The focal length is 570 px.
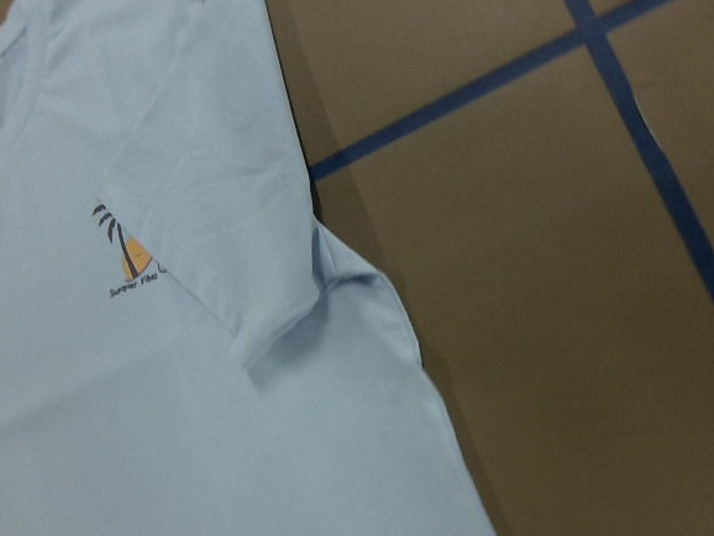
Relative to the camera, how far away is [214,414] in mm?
344

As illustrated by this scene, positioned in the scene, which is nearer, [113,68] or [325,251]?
[325,251]

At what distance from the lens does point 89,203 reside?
15.39 inches

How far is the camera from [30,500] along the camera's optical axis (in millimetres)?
393

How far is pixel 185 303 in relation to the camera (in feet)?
1.17

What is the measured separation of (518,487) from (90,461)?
0.27 metres

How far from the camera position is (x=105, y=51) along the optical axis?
0.39m

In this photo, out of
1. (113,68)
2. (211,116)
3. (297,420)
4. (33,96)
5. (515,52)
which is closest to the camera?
(515,52)

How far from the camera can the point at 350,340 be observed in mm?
313

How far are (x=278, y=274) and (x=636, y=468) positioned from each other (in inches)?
7.96

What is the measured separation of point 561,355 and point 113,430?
279mm

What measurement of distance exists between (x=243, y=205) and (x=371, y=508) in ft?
0.60

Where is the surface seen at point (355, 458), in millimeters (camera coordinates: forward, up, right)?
(309, -103, -1)

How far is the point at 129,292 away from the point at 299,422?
0.14 m

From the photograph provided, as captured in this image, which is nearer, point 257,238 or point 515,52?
point 515,52

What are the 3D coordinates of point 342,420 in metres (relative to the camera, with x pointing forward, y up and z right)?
(0.313, -0.083, -0.008)

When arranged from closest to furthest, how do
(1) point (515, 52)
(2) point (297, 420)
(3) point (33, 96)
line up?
1. (1) point (515, 52)
2. (2) point (297, 420)
3. (3) point (33, 96)

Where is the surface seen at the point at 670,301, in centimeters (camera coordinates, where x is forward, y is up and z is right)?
(25.8, -1.6, 14.3)

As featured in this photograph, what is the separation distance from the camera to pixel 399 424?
0.987 ft

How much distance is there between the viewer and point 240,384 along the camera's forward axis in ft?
1.11

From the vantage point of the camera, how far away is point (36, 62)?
41.8cm

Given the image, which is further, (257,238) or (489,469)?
(257,238)

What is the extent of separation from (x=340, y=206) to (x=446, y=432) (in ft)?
0.44
